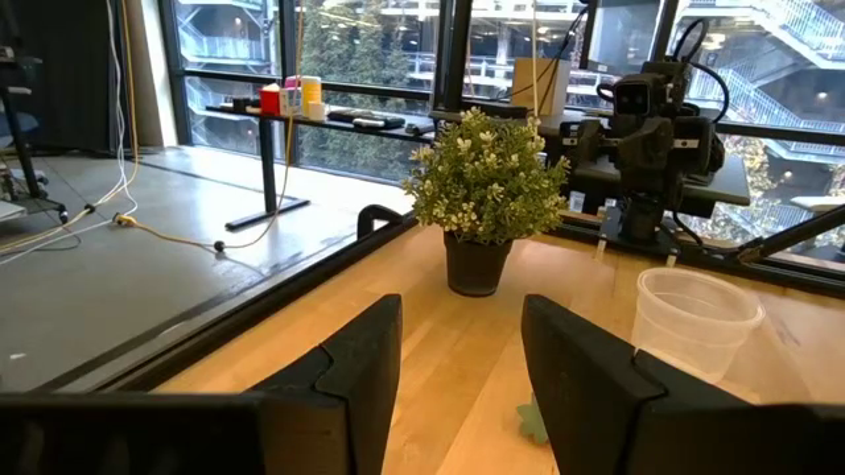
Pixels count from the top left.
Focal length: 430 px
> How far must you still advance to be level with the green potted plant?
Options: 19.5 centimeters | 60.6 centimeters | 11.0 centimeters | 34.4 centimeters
34.4 centimeters
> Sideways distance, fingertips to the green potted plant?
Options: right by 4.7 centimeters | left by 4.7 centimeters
right by 4.7 centimeters
